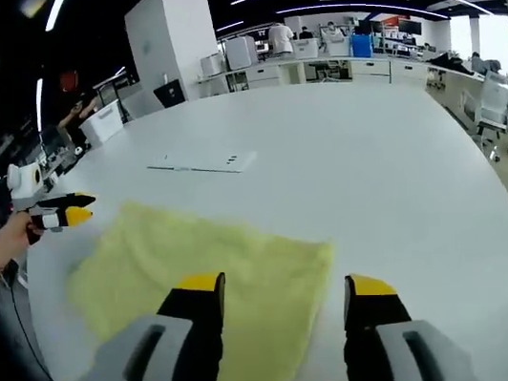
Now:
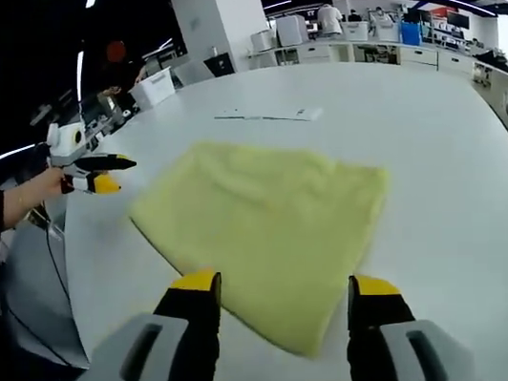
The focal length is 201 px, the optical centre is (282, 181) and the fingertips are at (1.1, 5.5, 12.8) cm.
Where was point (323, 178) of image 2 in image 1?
[246, 263]
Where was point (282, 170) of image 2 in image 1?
[202, 252]
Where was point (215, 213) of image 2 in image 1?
[139, 305]
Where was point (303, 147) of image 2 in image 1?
[229, 214]
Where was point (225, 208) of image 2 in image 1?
[147, 299]
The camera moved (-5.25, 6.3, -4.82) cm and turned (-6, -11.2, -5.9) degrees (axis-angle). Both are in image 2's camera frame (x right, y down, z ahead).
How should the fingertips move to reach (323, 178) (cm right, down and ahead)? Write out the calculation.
In image 1: (246, 263)
Lens distortion: too large to triangulate
Depth by eye ≈ 24.1 cm
Right of the camera = (x − centre x) × depth / focal length = (323 − 282) × 24.1 / 201 = 4.9 cm
Down from the camera = (y − centre y) × depth / focal length = (178 − 181) × 24.1 / 201 = -0.4 cm
Offset = (right, down, depth) − fingertips = (4.9, -0.4, 24.1) − (1.1, 5.5, 12.8) = (3.8, -5.9, 11.3) cm
Between the fingers? no
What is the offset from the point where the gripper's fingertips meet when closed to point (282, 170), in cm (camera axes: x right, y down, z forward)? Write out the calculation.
In image 1: (202, 252)
Lens distortion: too large to triangulate
Depth by eye ≈ 26.8 cm
Right of the camera = (x − centre x) × depth / focal length = (282 − 282) × 26.8 / 201 = 0.0 cm
Down from the camera = (y − centre y) × depth / focal length = (170 − 181) × 26.8 / 201 = -1.5 cm
Offset = (right, down, depth) − fingertips = (0.0, -1.5, 26.8) − (1.1, 5.5, 12.8) = (-1.1, -7.0, 14.0) cm
Between the fingers? no
